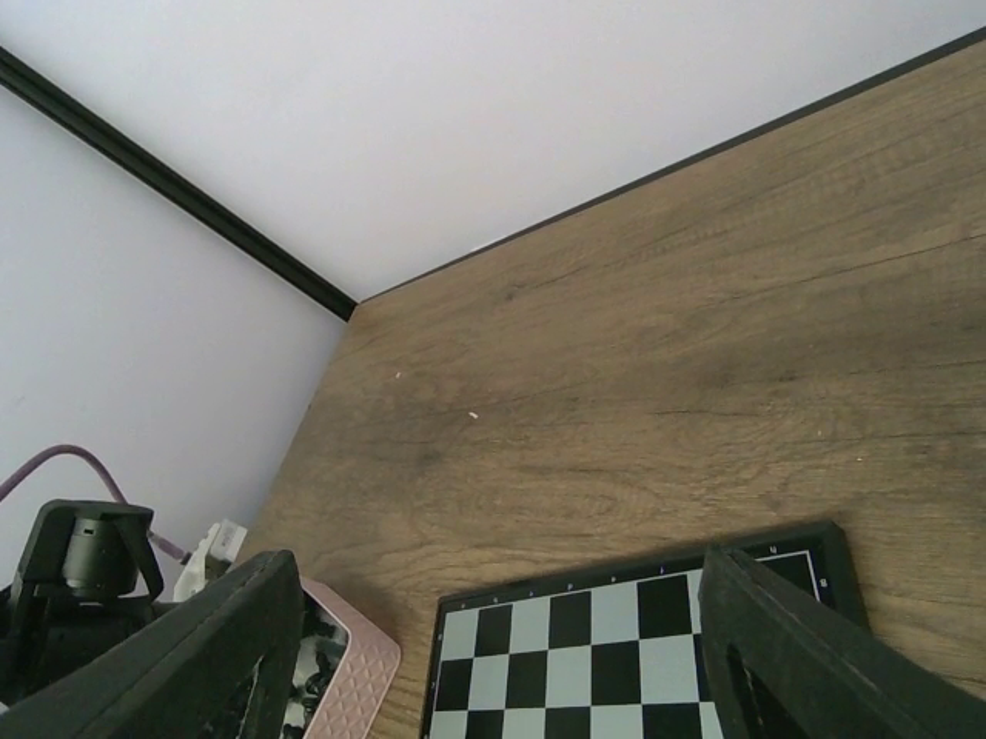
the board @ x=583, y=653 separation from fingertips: 28.6 cm
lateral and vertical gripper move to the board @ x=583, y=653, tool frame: right 5.0 cm, then down 22.3 cm
